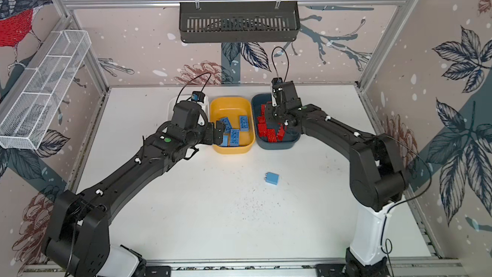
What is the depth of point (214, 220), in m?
0.859
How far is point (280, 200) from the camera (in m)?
0.897
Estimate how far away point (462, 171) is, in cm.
74.8
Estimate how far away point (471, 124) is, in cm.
71.4
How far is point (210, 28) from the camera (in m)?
1.077
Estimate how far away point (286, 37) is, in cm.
93.8
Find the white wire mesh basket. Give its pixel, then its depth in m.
(23, 127), 0.707 m
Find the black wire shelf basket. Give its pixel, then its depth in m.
(218, 22), 1.081 m
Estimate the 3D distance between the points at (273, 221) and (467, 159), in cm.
55.7
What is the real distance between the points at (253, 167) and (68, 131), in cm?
69.6
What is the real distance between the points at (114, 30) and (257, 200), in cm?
82.5
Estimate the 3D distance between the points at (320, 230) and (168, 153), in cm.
56.9
